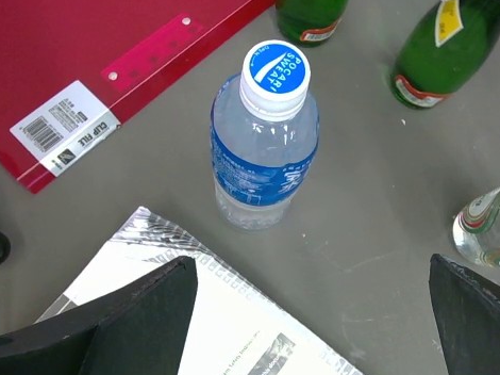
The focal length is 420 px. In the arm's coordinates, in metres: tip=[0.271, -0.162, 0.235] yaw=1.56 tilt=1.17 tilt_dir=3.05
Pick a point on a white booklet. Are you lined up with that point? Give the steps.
White booklet: at (256, 370)
Where the gripper would land, going straight down: (272, 305)
Offset right in the image: about -0.010 m
Offset up in the image: about -0.050 m
Image right, in the arm's axes = (cos(yaw), sin(yaw)) = (cos(1.56), sin(1.56)) = (0.011, 1.000)
Image up, in the arm's axes = (-sin(yaw), cos(yaw)) = (-1.000, 0.011)
Move = offset right * image right + offset up * image up = -0.010 * (0.011, 1.000) + (-0.050) * (-1.000, 0.011) = (0.050, -0.011) m
Goal = tip + move = (0.271, -0.162) + (0.050, -0.011) = (0.321, -0.173) m
Distance to move = sqrt(0.050^2 + (-0.011)^2) = 0.051 m
Lined up (within 0.02 m)? 0.051 >= 0.02, so no
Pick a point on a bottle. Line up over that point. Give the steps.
Bottle: at (264, 112)
Where the gripper would land, going straight down: (272, 305)
Offset right in the image: about -0.018 m
Offset up in the image: about 0.071 m
Image right, in the arm's axes = (cos(yaw), sin(yaw)) = (cos(1.56), sin(1.56)) = (0.011, 1.000)
Image up, in the arm's axes = (-sin(yaw), cos(yaw)) = (-1.000, 0.011)
Move = offset right * image right + offset up * image up = -0.018 * (0.011, 1.000) + 0.071 * (-1.000, 0.011) = (-0.071, -0.017) m
Goal = tip + move = (0.271, -0.162) + (-0.071, -0.017) = (0.200, -0.179) m
Distance to move = sqrt((-0.071)^2 + (-0.017)^2) = 0.073 m
Lined up before the move (within 0.02 m)? 0.073 >= 0.02, so no
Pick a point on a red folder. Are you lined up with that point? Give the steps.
Red folder: at (75, 41)
Where the gripper would land, going straight down: (272, 305)
Offset right in the image: about -0.186 m
Offset up in the image: about 0.232 m
Image right, in the arm's axes = (cos(yaw), sin(yaw)) = (cos(1.56), sin(1.56)) = (0.011, 1.000)
Image up, in the arm's axes = (-sin(yaw), cos(yaw)) = (-1.000, 0.011)
Move = offset right * image right + offset up * image up = -0.186 * (0.011, 1.000) + 0.232 * (-1.000, 0.011) = (-0.234, -0.183) m
Goal = tip + move = (0.271, -0.162) + (-0.234, -0.183) = (0.037, -0.345) m
Distance to move = sqrt((-0.234)^2 + (-0.183)^2) = 0.297 m
Lined up (within 0.02 m)? 0.297 >= 0.02, so no
